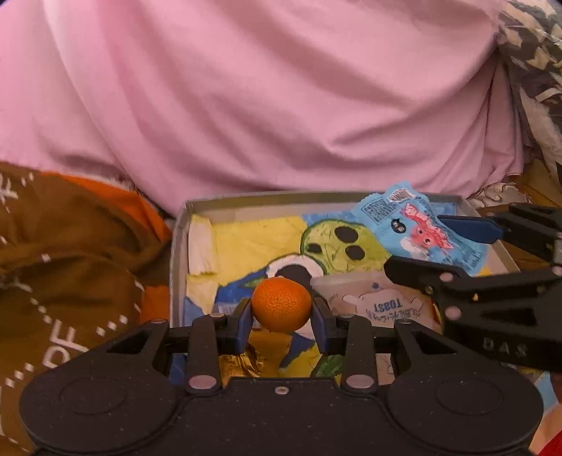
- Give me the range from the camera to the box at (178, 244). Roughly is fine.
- Approximately 20 cm.
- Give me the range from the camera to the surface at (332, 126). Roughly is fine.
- Approximately 26 cm.
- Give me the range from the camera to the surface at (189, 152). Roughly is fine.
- Approximately 24 cm.
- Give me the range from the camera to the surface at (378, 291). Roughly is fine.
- Approximately 18 cm.
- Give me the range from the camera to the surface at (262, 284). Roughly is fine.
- Approximately 14 cm.
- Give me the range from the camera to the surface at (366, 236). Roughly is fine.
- Approximately 26 cm.
